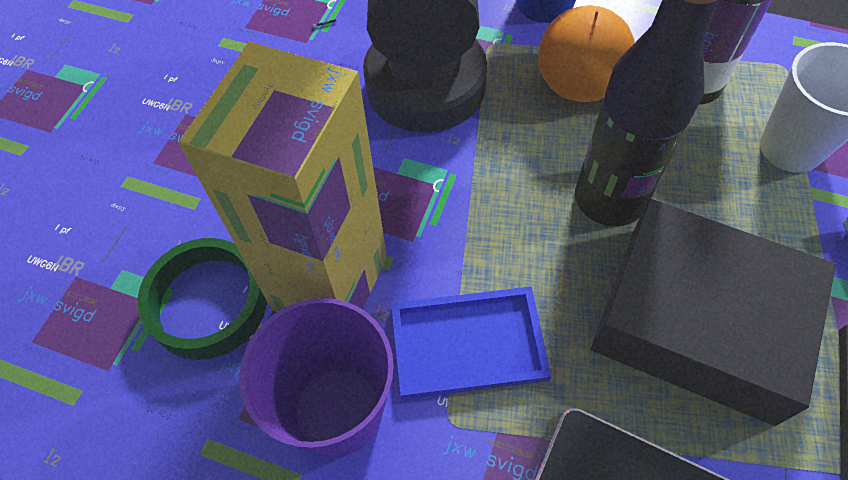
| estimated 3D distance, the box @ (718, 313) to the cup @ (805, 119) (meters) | 0.179 |
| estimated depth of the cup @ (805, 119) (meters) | 0.506 |
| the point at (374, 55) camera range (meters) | 0.593 |
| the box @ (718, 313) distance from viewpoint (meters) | 0.448 |
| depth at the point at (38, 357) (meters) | 0.497 |
